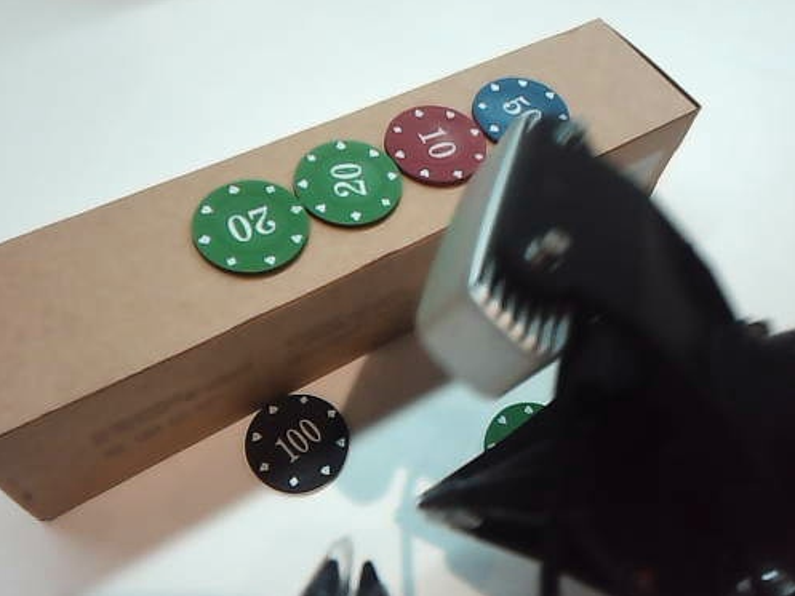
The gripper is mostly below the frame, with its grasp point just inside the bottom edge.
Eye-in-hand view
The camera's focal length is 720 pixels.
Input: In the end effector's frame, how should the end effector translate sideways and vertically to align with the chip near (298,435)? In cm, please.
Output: Left by 3.7 cm / down by 9.9 cm.
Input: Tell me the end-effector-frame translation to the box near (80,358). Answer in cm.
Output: Left by 9.0 cm / down by 3.9 cm / forward by 11.3 cm.
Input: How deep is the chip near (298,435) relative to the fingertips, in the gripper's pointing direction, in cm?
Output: 15.2 cm.
